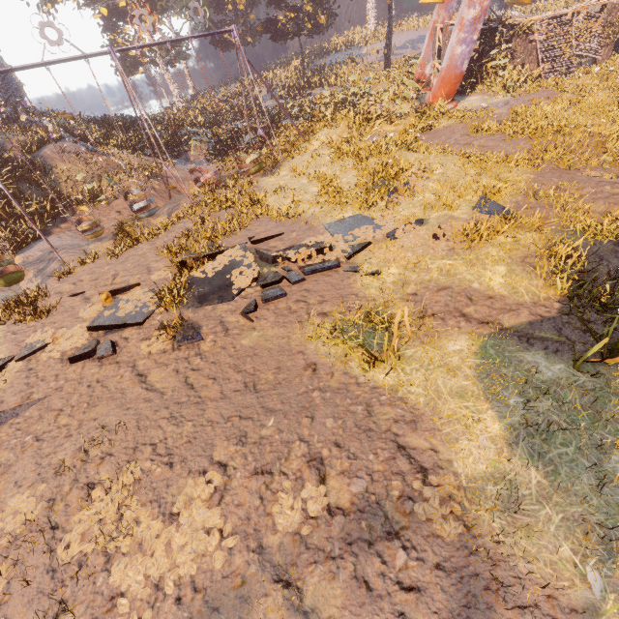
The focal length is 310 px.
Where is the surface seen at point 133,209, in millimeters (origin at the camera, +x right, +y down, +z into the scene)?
(-8902, -5076, 15695)

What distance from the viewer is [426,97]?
854 inches

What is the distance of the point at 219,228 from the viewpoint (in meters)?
11.3

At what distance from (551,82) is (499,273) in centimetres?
1921

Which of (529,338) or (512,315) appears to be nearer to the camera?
(529,338)

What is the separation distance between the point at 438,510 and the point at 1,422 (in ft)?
27.4

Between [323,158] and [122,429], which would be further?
[323,158]

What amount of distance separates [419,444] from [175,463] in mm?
3547

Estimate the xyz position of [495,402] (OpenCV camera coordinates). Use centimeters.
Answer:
(270, 135, 448)

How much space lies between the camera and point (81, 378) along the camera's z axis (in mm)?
6988

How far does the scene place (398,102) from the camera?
17.7m

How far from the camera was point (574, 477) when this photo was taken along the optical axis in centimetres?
359

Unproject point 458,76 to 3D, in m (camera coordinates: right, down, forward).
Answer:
(9.09, -14.15, 18.83)

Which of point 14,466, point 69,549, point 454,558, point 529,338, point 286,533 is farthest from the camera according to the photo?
point 14,466

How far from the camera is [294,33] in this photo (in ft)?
111

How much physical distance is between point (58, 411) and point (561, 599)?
8.27 meters

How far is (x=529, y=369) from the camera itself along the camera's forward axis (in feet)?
15.3

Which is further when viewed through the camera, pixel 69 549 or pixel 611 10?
pixel 611 10

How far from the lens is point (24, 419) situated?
6.37m

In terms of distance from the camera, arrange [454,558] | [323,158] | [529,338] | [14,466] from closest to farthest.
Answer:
[454,558] → [529,338] → [14,466] → [323,158]

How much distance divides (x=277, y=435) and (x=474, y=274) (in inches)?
208

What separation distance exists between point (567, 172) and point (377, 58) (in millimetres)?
39762

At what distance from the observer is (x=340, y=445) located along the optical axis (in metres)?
4.38
